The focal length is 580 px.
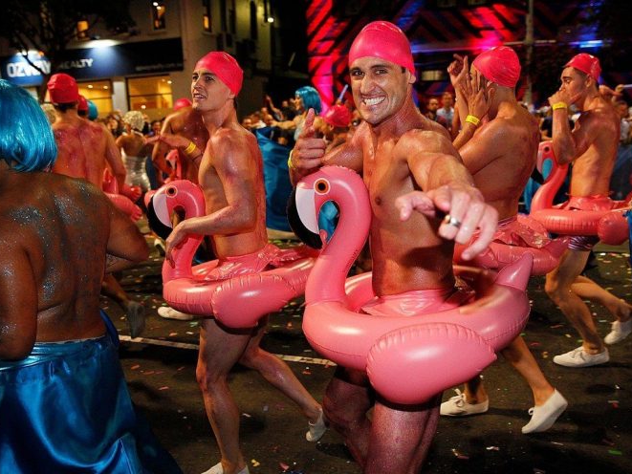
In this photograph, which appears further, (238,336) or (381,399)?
(238,336)

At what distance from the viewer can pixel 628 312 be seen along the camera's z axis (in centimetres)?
481

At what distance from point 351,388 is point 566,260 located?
262 cm

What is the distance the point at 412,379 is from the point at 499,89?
2624 mm

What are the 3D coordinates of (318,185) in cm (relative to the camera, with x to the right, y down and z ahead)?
(1, -20, 226)

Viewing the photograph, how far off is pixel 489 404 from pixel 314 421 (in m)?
1.27

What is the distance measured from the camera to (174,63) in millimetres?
23127

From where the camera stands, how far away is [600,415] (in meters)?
3.81

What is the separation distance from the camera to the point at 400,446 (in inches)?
84.4

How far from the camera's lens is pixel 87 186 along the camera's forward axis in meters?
2.04

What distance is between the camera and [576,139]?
4699mm

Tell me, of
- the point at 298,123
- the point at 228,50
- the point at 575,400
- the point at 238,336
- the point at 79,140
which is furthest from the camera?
the point at 228,50

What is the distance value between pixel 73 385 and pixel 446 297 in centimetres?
138

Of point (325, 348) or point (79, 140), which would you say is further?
point (79, 140)

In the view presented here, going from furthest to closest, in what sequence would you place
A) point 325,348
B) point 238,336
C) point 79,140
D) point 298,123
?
point 298,123, point 79,140, point 238,336, point 325,348

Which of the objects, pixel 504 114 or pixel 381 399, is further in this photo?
pixel 504 114

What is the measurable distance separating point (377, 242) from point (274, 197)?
715cm

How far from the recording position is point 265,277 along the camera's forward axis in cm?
286

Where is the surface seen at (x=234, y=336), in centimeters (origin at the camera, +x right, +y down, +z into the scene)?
(-43, 53, 310)

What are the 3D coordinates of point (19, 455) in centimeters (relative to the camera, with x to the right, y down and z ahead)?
(-91, 67, 180)

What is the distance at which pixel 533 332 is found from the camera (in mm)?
5365

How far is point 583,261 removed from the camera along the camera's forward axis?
443 centimetres

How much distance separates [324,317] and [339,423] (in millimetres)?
731
